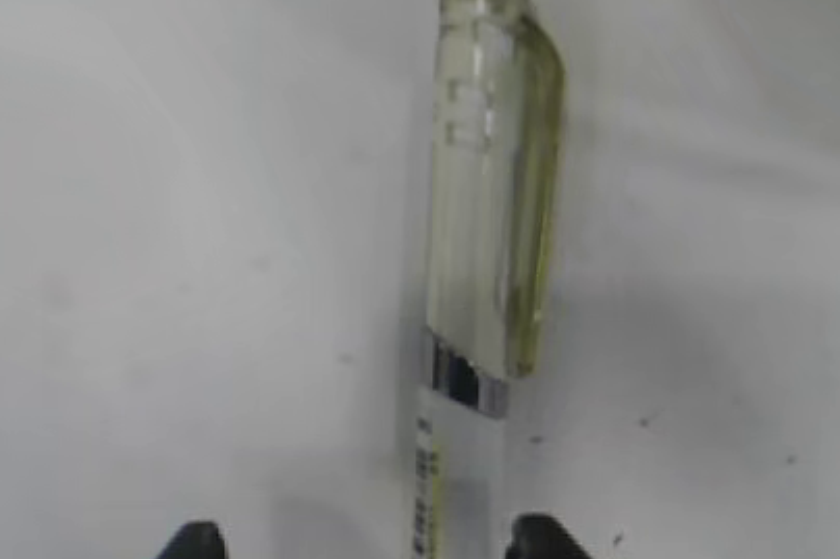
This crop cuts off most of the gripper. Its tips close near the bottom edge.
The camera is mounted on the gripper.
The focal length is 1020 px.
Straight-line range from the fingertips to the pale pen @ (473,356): 2.8cm.
